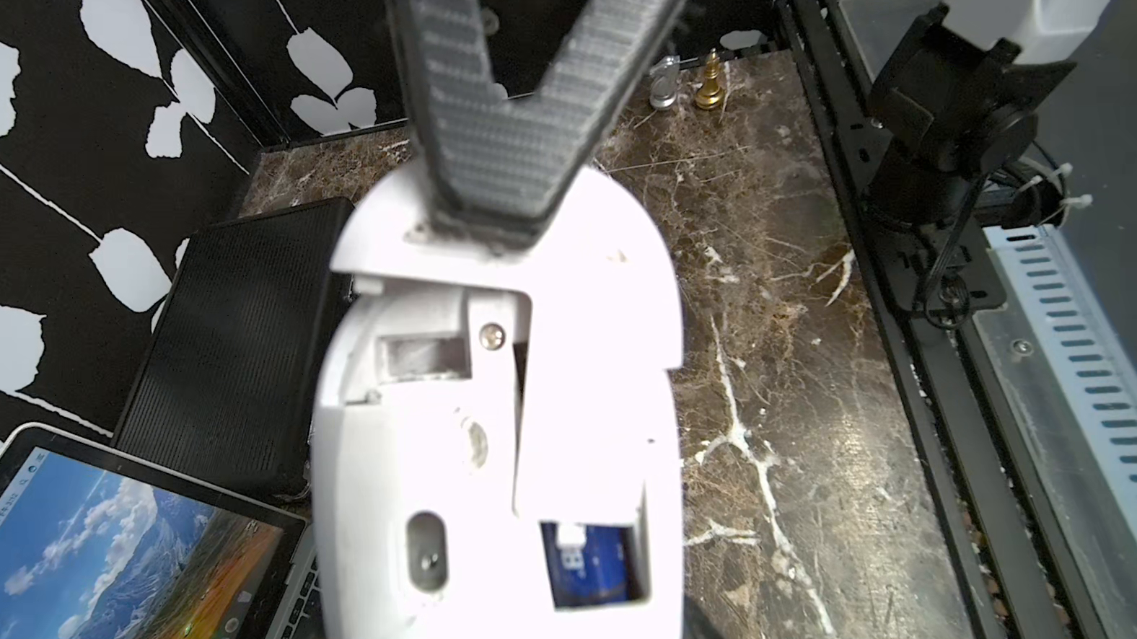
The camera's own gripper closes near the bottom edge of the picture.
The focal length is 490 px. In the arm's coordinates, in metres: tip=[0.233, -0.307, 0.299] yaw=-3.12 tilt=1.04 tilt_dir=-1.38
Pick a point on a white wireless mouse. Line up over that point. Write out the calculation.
White wireless mouse: at (487, 460)
Going straight down, the gripper lands at: (507, 616)
Error right in the picture ≈ 0.007 m, ignoring height (the point only appears left of the landing spot because of the viewpoint)
Error up in the picture ≈ 0.017 m
Picture right, in the arm's axes = (cos(yaw), sin(yaw)) = (cos(-3.12), sin(-3.12)) = (-1.000, -0.022)
Picture up, in the arm's axes = (-sin(yaw), cos(yaw)) = (0.022, -1.000)
Move = error right * picture right + error up * picture up = 0.007 * (-1.000, -0.022) + 0.017 * (0.022, -1.000) = (-0.007, -0.017) m
Goal = tip + move = (0.233, -0.307) + (-0.007, -0.017) = (0.226, -0.324) m
Length of the move = sqrt((-0.007)^2 + (-0.017)^2) = 0.018 m
Already lined up (within 0.02 m)? 0.018 < 0.02, so yes
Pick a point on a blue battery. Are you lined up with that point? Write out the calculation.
Blue battery: at (591, 566)
Going straight down, the gripper lands at: (507, 616)
Error right in the picture ≈ 0.020 m
Error up in the picture ≈ 0.005 m
Picture right, in the arm's axes = (cos(yaw), sin(yaw)) = (cos(-3.12), sin(-3.12)) = (-1.000, -0.022)
Picture up, in the arm's axes = (-sin(yaw), cos(yaw)) = (0.022, -1.000)
Move = error right * picture right + error up * picture up = 0.020 * (-1.000, -0.022) + 0.005 * (0.022, -1.000) = (-0.020, -0.005) m
Goal = tip + move = (0.233, -0.307) + (-0.020, -0.005) = (0.213, -0.312) m
Length of the move = sqrt((-0.020)^2 + (-0.005)^2) = 0.021 m
Lined up (within 0.02 m)? 0.021 >= 0.02, so no
